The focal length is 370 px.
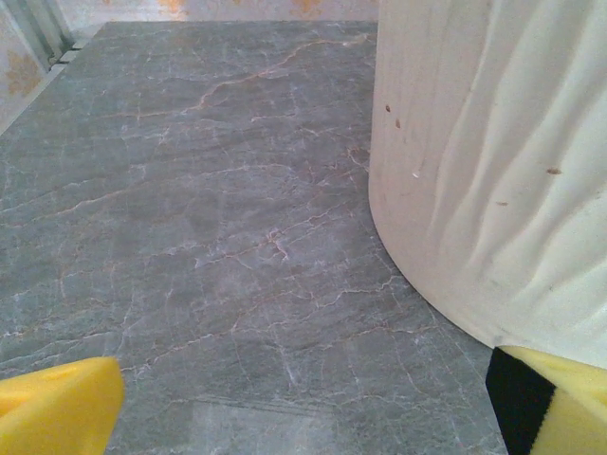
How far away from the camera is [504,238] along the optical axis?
121mm

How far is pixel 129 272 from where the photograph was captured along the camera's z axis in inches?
7.93

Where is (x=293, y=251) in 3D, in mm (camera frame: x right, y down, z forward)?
(-3, 13, 207)

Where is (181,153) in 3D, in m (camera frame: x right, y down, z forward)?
(-0.083, -0.053, 0.264)

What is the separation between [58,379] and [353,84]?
0.972ft

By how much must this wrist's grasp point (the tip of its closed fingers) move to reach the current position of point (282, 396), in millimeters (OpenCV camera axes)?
(-8, 37, 65)

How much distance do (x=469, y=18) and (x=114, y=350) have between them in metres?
0.189

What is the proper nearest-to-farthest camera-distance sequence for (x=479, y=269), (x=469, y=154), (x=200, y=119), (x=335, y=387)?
(x=469, y=154) → (x=479, y=269) → (x=335, y=387) → (x=200, y=119)

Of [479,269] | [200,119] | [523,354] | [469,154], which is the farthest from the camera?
[200,119]

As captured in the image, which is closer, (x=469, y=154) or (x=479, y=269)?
(x=469, y=154)

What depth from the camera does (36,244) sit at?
21.6 cm

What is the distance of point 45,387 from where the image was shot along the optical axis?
7.5cm

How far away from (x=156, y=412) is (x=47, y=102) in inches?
11.26

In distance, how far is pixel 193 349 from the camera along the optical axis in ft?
0.569

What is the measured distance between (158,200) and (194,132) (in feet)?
0.230

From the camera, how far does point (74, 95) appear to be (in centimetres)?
31.9

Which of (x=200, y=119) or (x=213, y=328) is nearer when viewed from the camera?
(x=213, y=328)

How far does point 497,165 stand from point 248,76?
27.0 cm

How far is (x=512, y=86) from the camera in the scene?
91mm

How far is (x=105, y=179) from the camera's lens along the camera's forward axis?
0.250m

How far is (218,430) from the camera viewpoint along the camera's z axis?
15.1 cm

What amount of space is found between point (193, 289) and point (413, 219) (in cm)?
11.5

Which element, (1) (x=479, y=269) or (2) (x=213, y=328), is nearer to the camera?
(1) (x=479, y=269)

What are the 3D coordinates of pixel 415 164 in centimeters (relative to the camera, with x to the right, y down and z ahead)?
(4.5, -2.5, 14.4)

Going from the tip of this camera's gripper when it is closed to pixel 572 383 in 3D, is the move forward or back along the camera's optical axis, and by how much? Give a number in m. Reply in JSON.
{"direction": "back", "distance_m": 0.025}

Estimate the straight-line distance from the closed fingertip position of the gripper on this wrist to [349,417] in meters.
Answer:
0.076

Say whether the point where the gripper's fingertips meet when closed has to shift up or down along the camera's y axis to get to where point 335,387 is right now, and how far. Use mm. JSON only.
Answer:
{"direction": "down", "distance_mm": 34}
